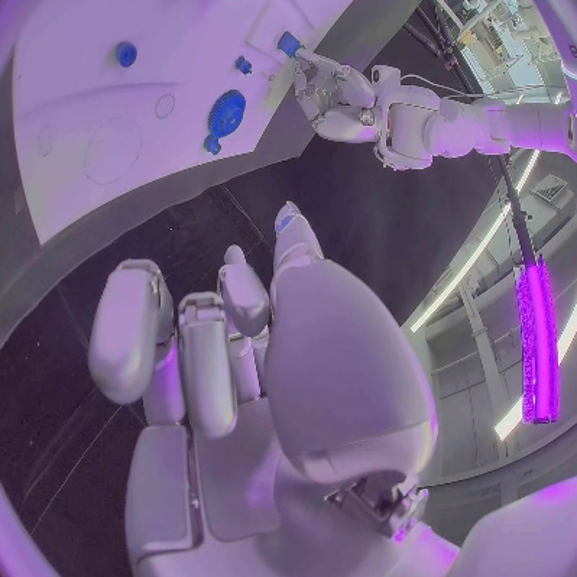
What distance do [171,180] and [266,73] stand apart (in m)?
0.193

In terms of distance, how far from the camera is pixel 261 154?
45.1cm

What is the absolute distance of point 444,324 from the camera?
2.293 meters

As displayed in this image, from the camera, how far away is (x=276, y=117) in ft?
1.194

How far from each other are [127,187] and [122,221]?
0.052m

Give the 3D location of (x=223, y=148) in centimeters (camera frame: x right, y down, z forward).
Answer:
(-11.6, -19.6, 29.7)

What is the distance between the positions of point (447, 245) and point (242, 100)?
1159 millimetres

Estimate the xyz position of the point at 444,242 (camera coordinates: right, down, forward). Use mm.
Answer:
(865, -198, 859)

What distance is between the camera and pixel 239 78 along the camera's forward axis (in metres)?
0.193

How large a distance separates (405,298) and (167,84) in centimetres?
125.2

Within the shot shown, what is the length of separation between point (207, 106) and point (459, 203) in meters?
1.165

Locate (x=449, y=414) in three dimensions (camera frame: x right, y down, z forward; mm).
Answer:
(2216, 1438, 1953)

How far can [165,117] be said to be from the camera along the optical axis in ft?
0.506

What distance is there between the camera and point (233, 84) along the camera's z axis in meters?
0.195

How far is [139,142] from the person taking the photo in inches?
5.80

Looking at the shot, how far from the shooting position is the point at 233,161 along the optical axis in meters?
0.365

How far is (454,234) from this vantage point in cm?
83.5

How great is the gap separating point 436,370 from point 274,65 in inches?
130.74
